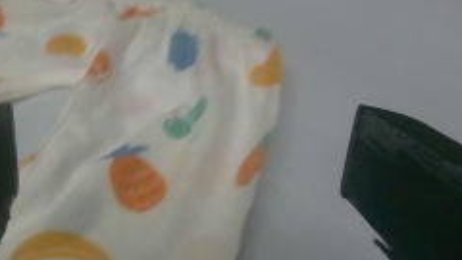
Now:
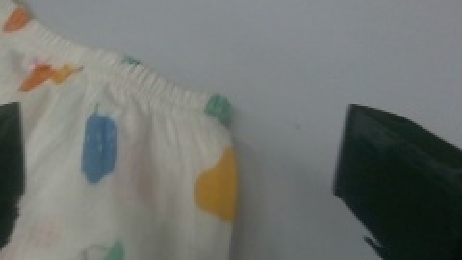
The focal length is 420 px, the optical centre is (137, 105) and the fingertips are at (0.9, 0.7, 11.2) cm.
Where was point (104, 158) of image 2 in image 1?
[186, 56]
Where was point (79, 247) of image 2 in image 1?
[170, 107]
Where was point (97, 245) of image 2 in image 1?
[183, 105]
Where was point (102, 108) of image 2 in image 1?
[183, 28]
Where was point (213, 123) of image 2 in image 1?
[260, 41]
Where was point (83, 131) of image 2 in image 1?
[169, 42]
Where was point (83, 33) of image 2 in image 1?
out of view
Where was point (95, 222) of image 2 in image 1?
[181, 92]
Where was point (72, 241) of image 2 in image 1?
[163, 105]
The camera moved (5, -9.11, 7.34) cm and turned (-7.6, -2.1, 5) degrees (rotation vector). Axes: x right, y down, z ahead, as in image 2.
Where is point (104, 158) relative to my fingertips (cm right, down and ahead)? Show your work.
Match in image 1: (186, 56)
Lens distortion: small
Corrected for the turn = (186, 56) rotated by (7.6, 2.1, -5) degrees = (196, -7)
Parallax in y = -7 - 158 = -165 px
Pixels from centre = -7 - 105 = -112 px
Depth = (focal length × move down - pixels from centre × move ahead) / parallax = (420 × (-9.11) - (-112) × 7.34) / (-165) = (-3826.2 - (-822.08)) / (-165) = -3004.12 / (-165) = 18.2 cm
Right of the camera = (x - centre x) × depth / focal length = (104 - 137) × 18.2 / 420 = -1.4 cm
Down from the camera = (y - centre y) × depth / focal length = (158 - 105) × 18.2 / 420 = 2.3 cm
From the fingertips = (right, down, depth) - fingertips = (-1.4, 2.3, 18.2) - (0.9, 0.7, 11.2) = (-2.3, 1.6, 7.0) cm
Between the fingers? no
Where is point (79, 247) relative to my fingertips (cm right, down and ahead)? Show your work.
Match in image 1: (170, 107)
Lens distortion: small
Corrected for the turn = (170, 107) rotated by (7.6, 2.1, -5) degrees = (183, 47)
Parallax in y = 47 - 247 = -200 px
Pixels from centre = 47 - 105 = -58 px
Depth = (focal length × move down - pixels from centre × move ahead) / parallax = (420 × (-9.11) - (-58) × 7.34) / (-200) = (-3826.2 - (-425.72)) / (-200) = -3400.48 / (-200) = 17.0 cm
Right of the camera = (x - centre x) × depth / focal length = (79 - 137) × 17.0 / 420 = -2.3 cm
Down from the camera = (y - centre y) × depth / focal length = (247 - 105) × 17.0 / 420 = 5.7 cm
From the fingertips = (right, down, depth) - fingertips = (-2.3, 5.7, 17.0) - (0.9, 0.7, 11.2) = (-3.2, 5.0, 5.8) cm
Between the fingers? no
